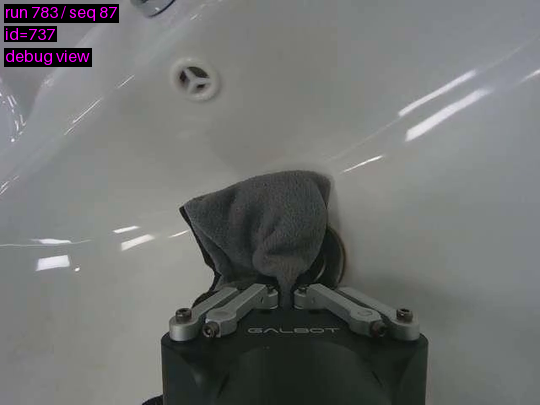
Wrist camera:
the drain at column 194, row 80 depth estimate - 8 inches.
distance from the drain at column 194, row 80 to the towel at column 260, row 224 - 4 inches.
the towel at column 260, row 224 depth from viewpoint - 7 inches.
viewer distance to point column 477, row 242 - 6 inches.
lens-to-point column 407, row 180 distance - 7 inches.
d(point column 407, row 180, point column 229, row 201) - 4 inches.
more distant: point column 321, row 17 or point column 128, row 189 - Point column 128, row 189.
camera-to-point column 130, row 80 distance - 8 inches.
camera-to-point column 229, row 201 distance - 8 inches.
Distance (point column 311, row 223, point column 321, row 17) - 4 inches.
